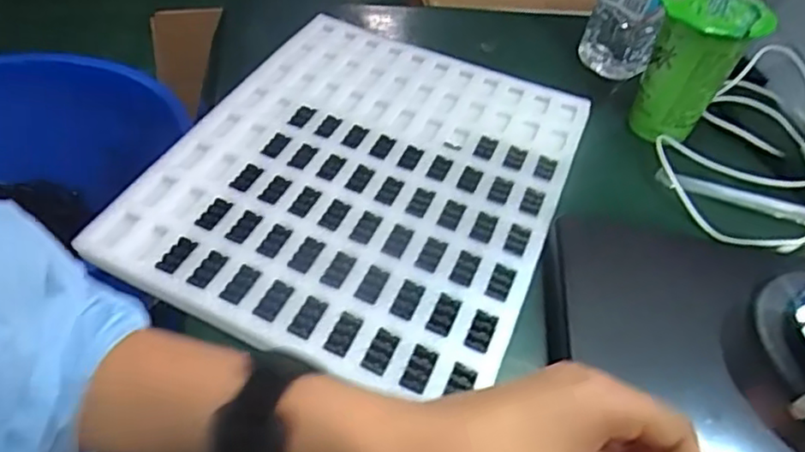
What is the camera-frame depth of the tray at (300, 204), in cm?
53.1
